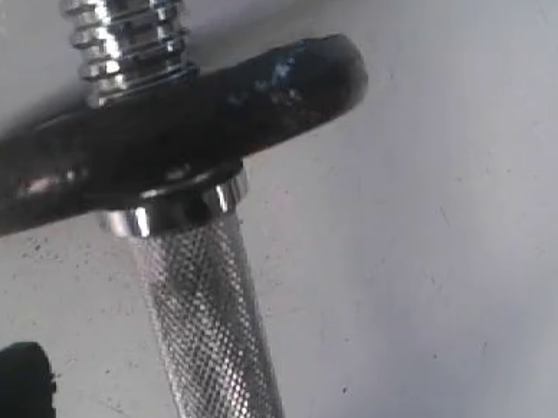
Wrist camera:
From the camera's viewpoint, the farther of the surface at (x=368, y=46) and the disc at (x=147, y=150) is the surface at (x=368, y=46).
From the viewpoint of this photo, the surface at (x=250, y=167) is 220 mm away.
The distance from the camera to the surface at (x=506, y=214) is 275 mm.
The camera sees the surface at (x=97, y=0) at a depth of 133 mm.
